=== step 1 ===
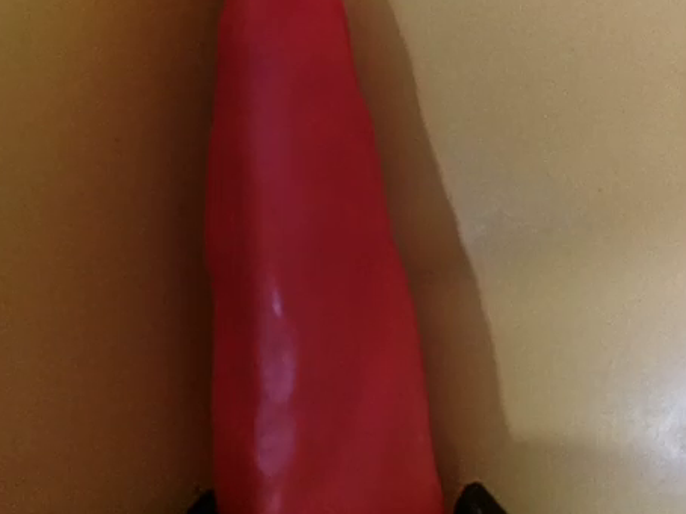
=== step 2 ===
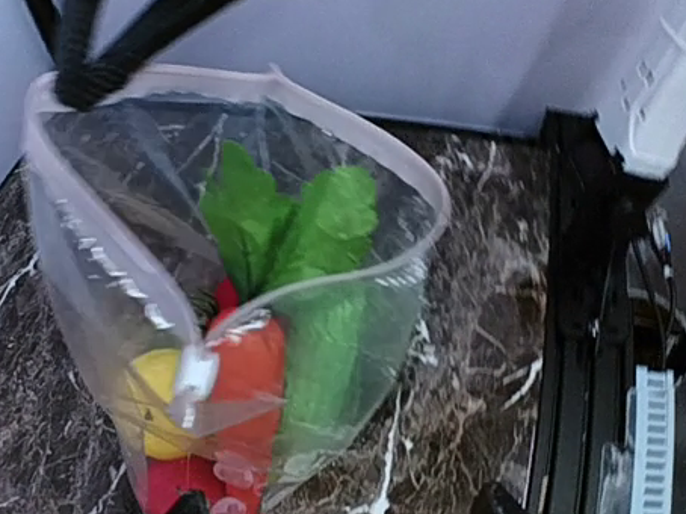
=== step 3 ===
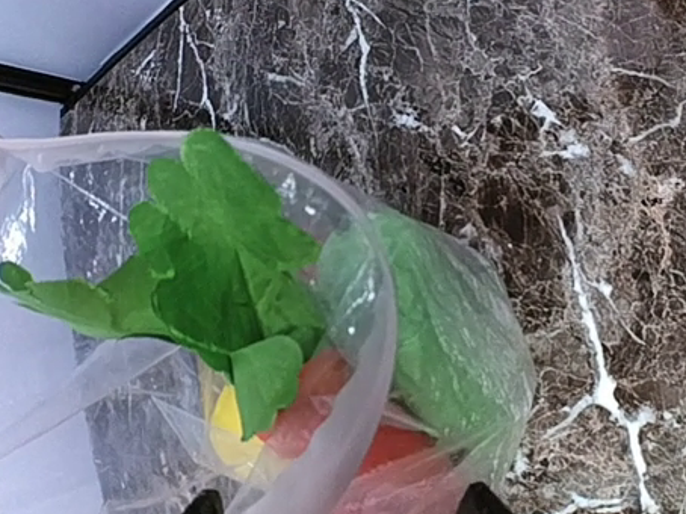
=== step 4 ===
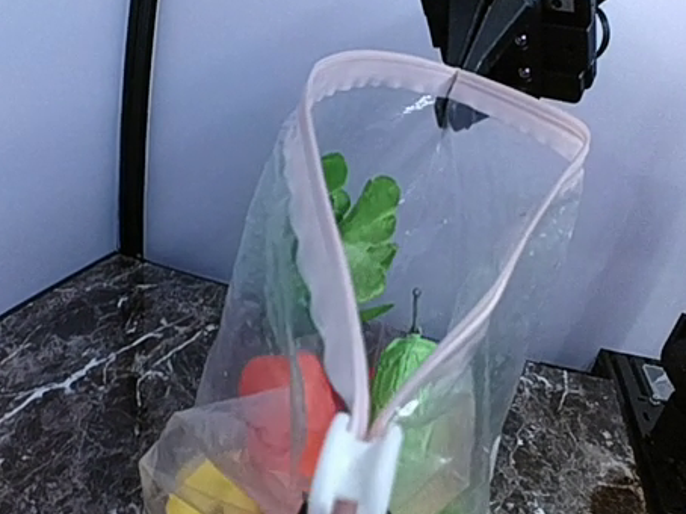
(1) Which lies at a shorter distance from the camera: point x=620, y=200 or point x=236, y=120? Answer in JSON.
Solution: {"estimate": "point x=620, y=200"}
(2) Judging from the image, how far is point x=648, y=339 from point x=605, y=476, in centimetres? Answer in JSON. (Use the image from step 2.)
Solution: {"estimate_cm": 13.9}
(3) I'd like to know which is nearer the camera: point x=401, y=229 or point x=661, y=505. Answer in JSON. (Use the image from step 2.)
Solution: {"estimate": "point x=401, y=229"}
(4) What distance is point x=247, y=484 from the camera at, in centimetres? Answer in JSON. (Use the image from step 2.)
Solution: {"estimate_cm": 29.9}
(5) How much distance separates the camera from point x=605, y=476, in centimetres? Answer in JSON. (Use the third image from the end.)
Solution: {"estimate_cm": 35.6}
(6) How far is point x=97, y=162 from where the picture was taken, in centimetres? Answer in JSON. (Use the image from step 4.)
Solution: {"estimate_cm": 67.3}
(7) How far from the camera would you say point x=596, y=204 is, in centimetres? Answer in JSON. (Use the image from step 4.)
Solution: {"estimate_cm": 60.1}
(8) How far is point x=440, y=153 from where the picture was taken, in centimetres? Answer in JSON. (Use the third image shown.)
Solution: {"estimate_cm": 31.3}
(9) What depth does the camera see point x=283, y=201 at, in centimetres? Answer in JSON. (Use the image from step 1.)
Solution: {"estimate_cm": 7.0}
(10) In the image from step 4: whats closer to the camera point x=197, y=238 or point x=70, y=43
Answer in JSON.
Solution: {"estimate": "point x=70, y=43"}
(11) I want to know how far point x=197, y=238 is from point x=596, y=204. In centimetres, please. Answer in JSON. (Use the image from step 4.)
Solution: {"estimate_cm": 56.6}
